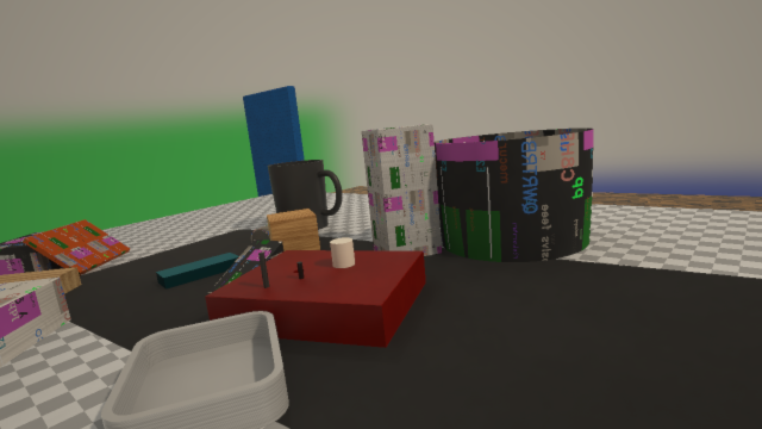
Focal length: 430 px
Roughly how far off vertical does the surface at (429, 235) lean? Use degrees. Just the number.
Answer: 0
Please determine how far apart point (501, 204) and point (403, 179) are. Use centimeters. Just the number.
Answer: 10.4
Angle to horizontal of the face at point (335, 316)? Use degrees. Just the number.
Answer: 90
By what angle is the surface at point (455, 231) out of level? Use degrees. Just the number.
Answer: 87
